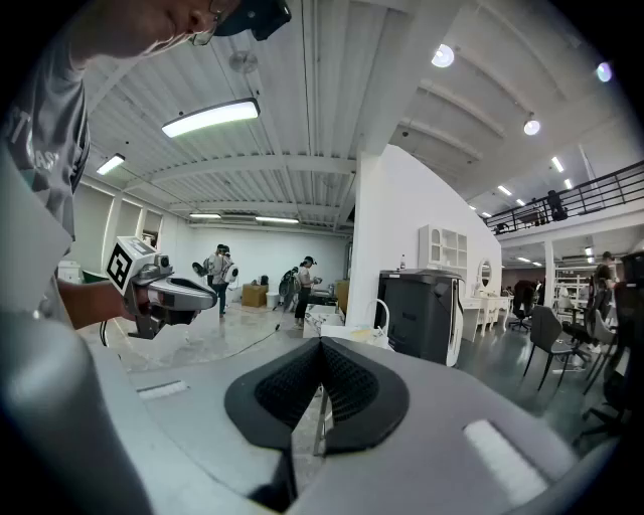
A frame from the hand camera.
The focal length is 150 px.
Of the two, the spot at <336, 288> and the spot at <190, 214>, which one is farther back? Tell me briefly. -> The more distant is the spot at <190, 214>.
Of the two, the spot at <256, 215> and the spot at <406, 190>, which one is farther back? Tell me briefly. -> The more distant is the spot at <256, 215>.
Of the two, the spot at <250, 283> and the spot at <415, 235>, which one is farther back? Tell me briefly. -> The more distant is the spot at <250, 283>.
